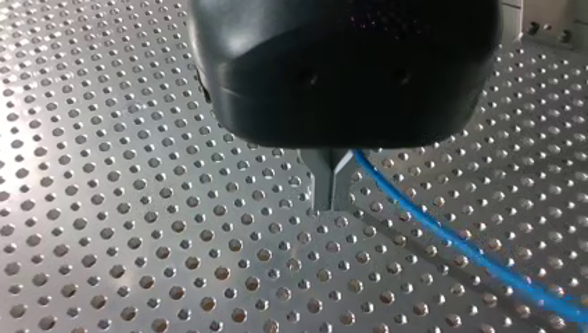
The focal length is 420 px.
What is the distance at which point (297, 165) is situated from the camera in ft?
1.02

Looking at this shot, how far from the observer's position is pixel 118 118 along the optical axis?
0.33 metres

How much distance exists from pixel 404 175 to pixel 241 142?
12.4cm

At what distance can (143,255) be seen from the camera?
266 millimetres

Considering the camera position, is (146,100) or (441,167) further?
(146,100)

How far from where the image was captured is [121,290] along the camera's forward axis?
25.5cm

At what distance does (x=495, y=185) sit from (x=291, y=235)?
0.506ft

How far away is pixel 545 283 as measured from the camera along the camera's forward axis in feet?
0.88

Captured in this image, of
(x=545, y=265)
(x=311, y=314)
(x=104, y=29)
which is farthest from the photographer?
(x=104, y=29)

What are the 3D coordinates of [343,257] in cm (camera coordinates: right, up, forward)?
(2.9, -5.0, 27.1)

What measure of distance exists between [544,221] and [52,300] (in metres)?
0.32

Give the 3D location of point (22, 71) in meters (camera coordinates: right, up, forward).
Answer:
(-0.228, 0.089, 0.348)

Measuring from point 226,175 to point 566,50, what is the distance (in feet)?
1.11

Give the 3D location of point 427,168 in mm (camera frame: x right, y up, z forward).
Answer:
(96, 8, 314)

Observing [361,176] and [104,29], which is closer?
[361,176]

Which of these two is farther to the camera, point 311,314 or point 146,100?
point 146,100

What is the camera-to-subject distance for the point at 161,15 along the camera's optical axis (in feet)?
1.30

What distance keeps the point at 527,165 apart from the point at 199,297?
0.26 meters

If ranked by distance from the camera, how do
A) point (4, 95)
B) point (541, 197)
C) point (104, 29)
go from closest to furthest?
point (541, 197) → point (4, 95) → point (104, 29)

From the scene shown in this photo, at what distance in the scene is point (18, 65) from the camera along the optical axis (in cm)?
35.2

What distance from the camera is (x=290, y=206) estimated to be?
0.29 meters

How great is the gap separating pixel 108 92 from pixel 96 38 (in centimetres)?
6.6

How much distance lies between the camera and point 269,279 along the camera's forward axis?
0.26 m
